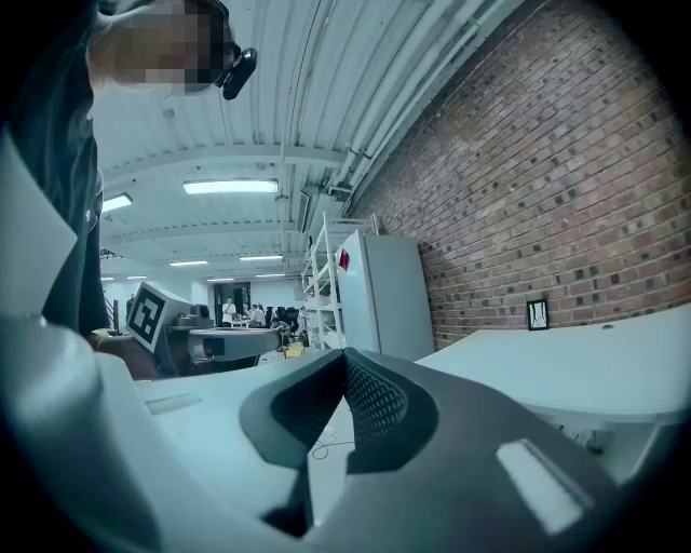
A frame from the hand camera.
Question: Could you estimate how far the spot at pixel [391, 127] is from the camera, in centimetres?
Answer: 119.6 cm.

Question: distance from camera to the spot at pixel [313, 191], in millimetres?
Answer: 2304 mm.

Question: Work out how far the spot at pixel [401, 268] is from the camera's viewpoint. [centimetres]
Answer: 117.4 cm.

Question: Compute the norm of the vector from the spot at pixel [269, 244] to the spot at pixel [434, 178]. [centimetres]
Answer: 385.6 cm.

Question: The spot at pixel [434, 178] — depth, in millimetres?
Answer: 1104 mm.

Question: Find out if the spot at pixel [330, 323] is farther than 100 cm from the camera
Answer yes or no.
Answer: Yes.

